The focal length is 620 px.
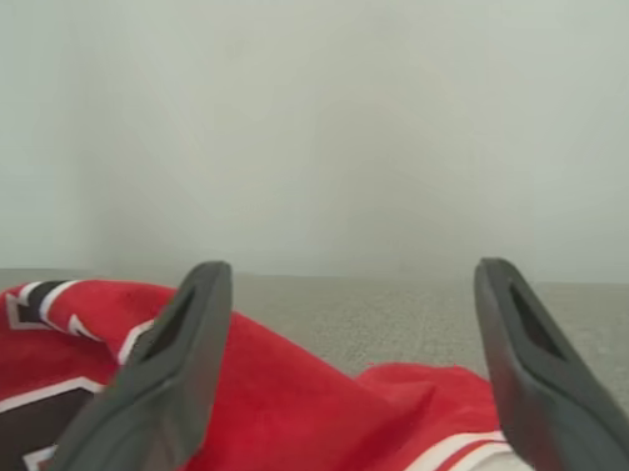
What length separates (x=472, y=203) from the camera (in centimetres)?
50.8

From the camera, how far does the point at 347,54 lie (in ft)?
1.62

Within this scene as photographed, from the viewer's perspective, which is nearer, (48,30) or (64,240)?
(48,30)

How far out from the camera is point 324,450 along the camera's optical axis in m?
0.18

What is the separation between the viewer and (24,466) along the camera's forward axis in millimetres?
161

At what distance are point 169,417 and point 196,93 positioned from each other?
511 mm

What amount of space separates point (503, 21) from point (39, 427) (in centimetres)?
40.3

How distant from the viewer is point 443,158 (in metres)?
0.50

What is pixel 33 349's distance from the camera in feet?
0.53

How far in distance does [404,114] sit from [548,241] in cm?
15.9

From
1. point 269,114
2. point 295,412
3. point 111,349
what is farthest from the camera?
point 269,114

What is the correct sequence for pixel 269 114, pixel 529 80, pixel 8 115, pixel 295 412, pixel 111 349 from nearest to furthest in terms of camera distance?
pixel 111 349 < pixel 295 412 < pixel 529 80 < pixel 269 114 < pixel 8 115

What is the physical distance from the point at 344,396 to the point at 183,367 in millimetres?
104

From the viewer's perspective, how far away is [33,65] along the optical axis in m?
0.62

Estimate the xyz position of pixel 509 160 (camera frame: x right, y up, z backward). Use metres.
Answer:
(0.156, 0.060, -0.481)

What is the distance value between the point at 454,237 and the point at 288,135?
172mm

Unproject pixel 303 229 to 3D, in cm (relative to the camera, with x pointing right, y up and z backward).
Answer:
(-1.0, 0.6, -58.2)

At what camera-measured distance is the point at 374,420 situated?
0.618 feet

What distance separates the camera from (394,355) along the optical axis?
31.8 centimetres

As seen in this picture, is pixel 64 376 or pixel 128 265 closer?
pixel 64 376

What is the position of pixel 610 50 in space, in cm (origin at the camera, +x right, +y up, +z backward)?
(21.2, 13.3, -41.9)

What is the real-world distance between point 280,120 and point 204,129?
3.12 inches

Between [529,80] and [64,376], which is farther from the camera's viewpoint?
[529,80]
